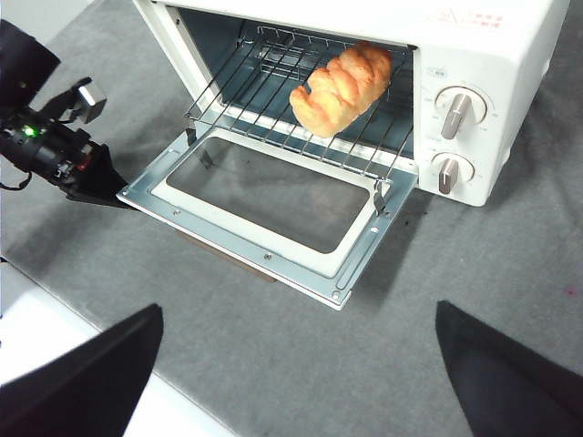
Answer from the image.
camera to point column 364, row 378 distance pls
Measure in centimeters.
36.8 centimeters
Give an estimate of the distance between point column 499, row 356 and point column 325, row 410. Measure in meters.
0.308 meters
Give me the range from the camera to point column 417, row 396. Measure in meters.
0.351 meters
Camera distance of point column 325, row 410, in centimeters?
36.2 centimeters
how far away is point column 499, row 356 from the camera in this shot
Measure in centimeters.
8.8 centimeters
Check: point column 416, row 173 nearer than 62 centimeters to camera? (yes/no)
Yes
